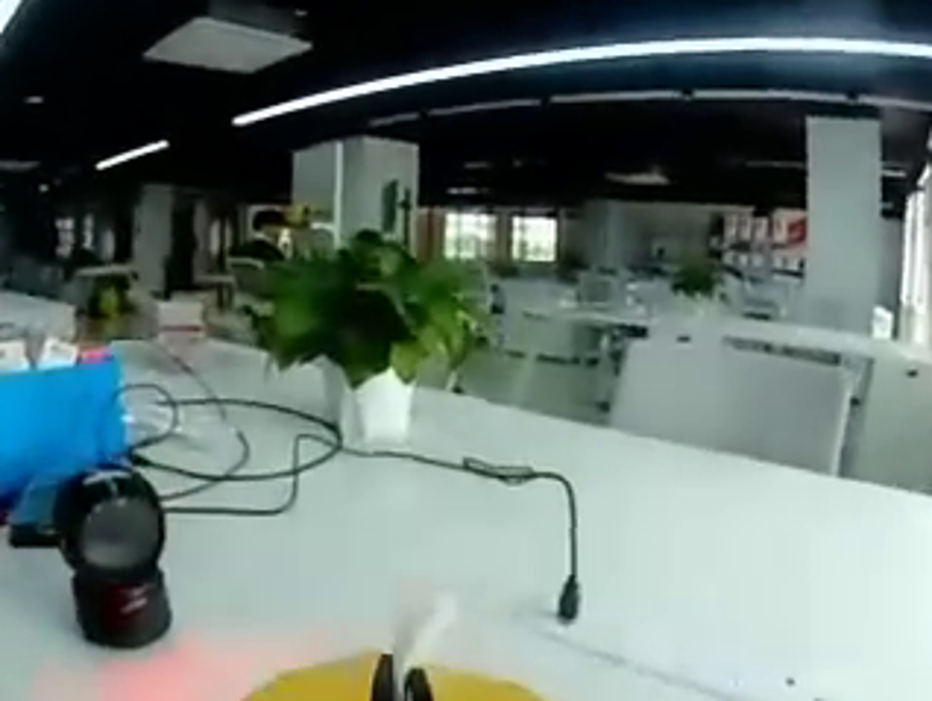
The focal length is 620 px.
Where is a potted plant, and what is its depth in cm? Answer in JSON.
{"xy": [367, 315], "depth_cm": 87.7}
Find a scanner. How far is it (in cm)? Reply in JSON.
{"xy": [109, 564], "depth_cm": 39.1}
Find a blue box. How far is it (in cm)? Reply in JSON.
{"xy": [39, 423], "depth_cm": 65.2}
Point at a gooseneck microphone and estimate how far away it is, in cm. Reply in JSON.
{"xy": [570, 596], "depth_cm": 47.5}
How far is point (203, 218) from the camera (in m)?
5.301
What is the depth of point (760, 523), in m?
0.656
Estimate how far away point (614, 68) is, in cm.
426.5
